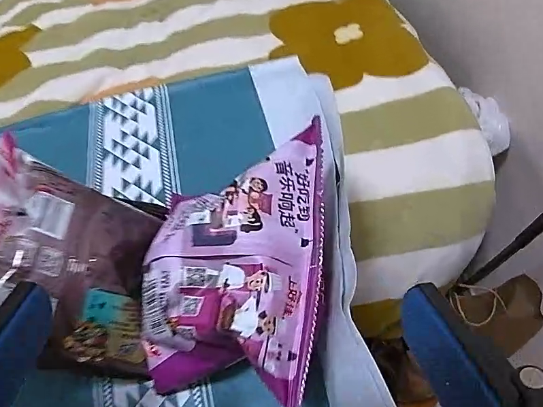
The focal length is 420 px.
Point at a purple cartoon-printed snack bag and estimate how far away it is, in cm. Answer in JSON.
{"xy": [235, 262], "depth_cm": 17.9}
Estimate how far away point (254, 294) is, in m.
0.170
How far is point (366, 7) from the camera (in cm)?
67.1
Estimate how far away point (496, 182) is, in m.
0.685
